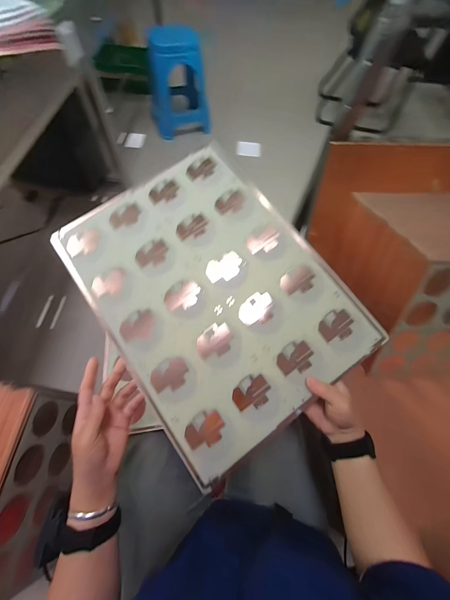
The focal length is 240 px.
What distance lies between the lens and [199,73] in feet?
4.379

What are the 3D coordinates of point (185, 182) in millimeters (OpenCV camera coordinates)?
(-70, -206, 425)

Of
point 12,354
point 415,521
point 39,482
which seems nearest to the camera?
point 415,521

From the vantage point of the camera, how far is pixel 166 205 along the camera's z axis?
416mm

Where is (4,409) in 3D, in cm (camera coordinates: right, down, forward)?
(-41.9, 20.8, 46.0)

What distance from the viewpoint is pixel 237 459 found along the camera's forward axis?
0.318 m

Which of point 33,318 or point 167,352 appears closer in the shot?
point 167,352

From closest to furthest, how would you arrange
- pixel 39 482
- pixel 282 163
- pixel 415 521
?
1. pixel 415 521
2. pixel 39 482
3. pixel 282 163

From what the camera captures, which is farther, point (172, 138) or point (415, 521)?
point (172, 138)

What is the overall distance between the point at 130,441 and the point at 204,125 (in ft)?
5.741

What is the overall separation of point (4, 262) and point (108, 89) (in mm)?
1405

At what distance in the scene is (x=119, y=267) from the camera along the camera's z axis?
1.287 ft

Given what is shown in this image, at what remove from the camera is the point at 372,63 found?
16.74 inches

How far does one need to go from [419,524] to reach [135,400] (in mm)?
514

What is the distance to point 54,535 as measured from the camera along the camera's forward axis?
0.307 m

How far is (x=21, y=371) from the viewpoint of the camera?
3.203 feet

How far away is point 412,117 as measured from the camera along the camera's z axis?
1.733m

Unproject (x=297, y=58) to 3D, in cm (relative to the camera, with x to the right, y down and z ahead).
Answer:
(48.3, -160.1, 160.0)

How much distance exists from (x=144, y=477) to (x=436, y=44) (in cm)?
288.3

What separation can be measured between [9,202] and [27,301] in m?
0.545

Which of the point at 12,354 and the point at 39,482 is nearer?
the point at 39,482

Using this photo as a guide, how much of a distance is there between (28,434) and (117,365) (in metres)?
0.280

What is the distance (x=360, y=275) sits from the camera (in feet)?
2.002
